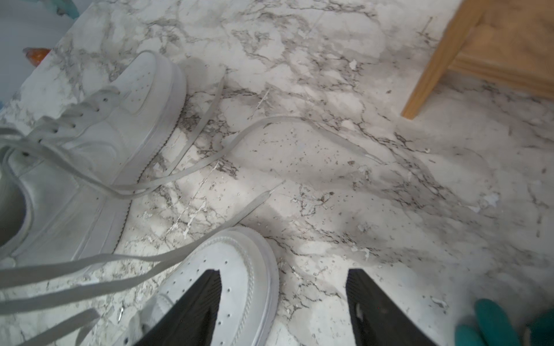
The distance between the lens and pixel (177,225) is 23.0 cm.
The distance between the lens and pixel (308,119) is 22.4 cm.
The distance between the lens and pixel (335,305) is 17.0 cm.
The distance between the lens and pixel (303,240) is 19.0 cm.
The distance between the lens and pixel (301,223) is 19.5 cm.
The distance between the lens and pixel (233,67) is 27.4 cm.
